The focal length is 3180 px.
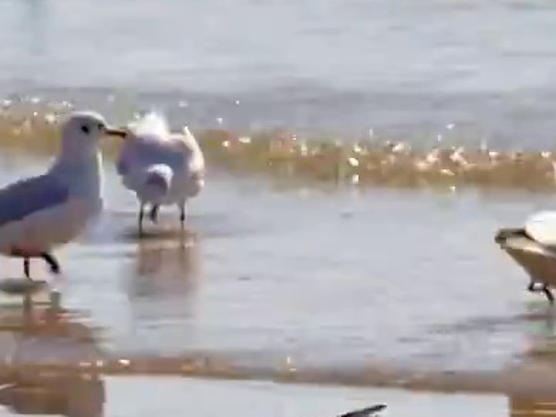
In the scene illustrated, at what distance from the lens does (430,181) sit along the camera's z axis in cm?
1337

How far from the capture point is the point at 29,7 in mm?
18742

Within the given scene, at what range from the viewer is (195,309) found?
1089 cm

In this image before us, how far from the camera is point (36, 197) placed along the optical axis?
1158cm

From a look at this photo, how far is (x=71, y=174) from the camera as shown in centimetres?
1182

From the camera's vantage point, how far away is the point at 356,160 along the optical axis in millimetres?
13724
